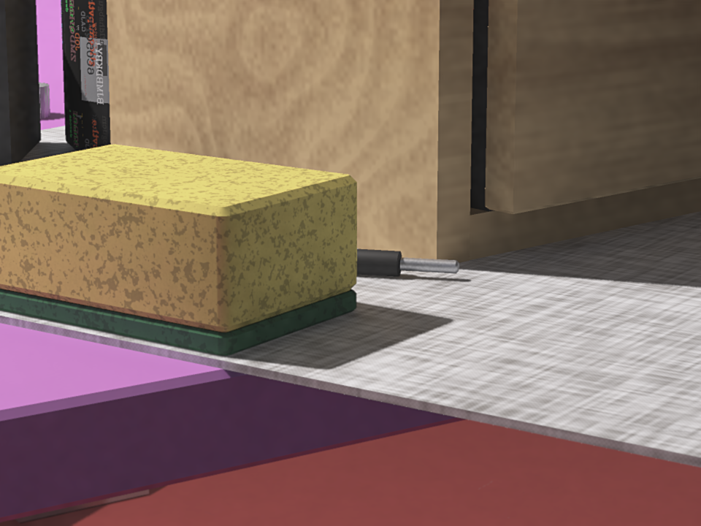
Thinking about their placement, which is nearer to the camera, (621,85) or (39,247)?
(39,247)

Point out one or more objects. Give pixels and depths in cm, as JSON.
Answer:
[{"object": "plug", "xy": [399, 263], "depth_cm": 55.5}]

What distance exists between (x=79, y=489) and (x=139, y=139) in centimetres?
24.9

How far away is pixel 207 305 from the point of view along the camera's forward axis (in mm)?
471

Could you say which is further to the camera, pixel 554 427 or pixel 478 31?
pixel 478 31

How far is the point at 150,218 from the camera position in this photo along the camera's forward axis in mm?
477

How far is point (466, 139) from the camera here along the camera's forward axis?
0.568m

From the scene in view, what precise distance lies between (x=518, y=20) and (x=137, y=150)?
0.396 ft

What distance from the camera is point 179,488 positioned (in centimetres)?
287.8

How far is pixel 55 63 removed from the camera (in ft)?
3.564

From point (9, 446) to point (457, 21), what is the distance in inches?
7.94

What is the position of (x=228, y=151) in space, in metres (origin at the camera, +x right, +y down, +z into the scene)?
(-0.042, -0.038, 0.638)

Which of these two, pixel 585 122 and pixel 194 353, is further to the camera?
pixel 585 122

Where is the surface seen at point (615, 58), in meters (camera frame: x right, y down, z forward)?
(0.085, -0.065, 0.591)

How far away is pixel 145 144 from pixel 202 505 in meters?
2.173

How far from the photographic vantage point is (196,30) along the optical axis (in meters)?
0.642

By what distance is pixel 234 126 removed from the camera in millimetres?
634

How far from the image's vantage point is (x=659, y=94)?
609mm
